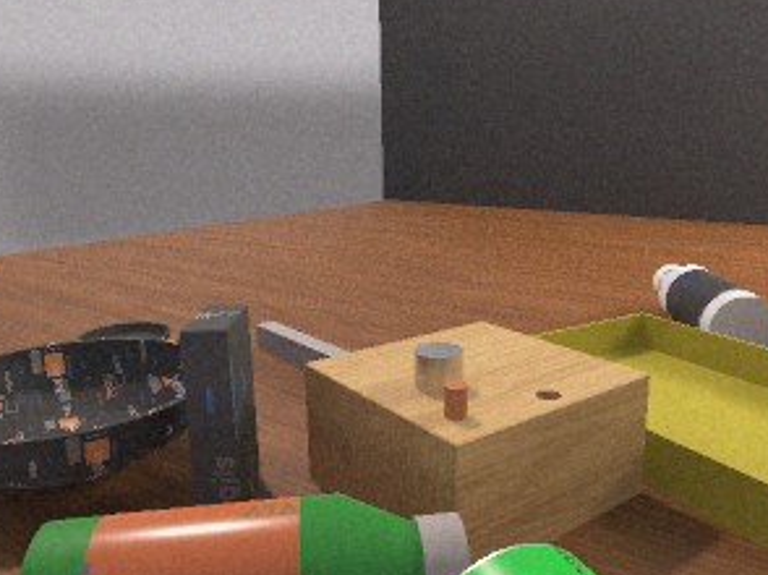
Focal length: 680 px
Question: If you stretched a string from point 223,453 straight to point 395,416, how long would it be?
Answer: 74 millimeters

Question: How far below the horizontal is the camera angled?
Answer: 13 degrees

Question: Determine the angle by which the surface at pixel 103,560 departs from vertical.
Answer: 63 degrees

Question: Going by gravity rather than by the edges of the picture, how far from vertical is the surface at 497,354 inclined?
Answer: 90 degrees

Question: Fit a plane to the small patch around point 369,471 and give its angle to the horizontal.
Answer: 90 degrees

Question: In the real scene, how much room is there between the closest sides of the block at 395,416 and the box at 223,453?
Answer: 23 millimeters

